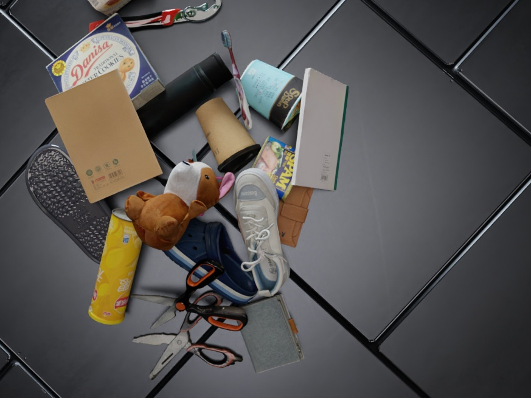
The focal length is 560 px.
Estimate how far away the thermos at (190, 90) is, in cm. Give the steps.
Opposite edges: (141, 123), (225, 63)
Real size across the line of sight: about 19.9 cm
Size in pixels = sqrt((225 - 141)^2 + (123 - 63)^2) = 103 px
Distance = focal length * real size / size in pixels = 560 * 19.9 / 103 = 108.2 cm
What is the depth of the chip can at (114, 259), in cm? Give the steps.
Opposite edges: (123, 210), (97, 322)
Real size across the line of sight: about 21.7 cm
Size in pixels = sqrt((123 - 97)^2 + (322 - 210)^2) = 115 px
Distance = focal length * real size / size in pixels = 560 * 21.7 / 115 = 105.7 cm
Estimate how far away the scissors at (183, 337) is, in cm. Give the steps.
Opposite edges: (132, 295), (242, 360)
Real size across the line of sight: about 25.0 cm
Size in pixels = sqrt((242 - 132)^2 + (360 - 295)^2) = 128 px
Distance = focal length * real size / size in pixels = 560 * 25.0 / 128 = 109.4 cm
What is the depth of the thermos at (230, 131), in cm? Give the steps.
Opposite edges: (198, 107), (245, 165)
Real size across the line of sight: about 14.3 cm
Size in pixels = sqrt((245 - 198)^2 + (165 - 107)^2) = 75 px
Distance = focal length * real size / size in pixels = 560 * 14.3 / 75 = 106.8 cm
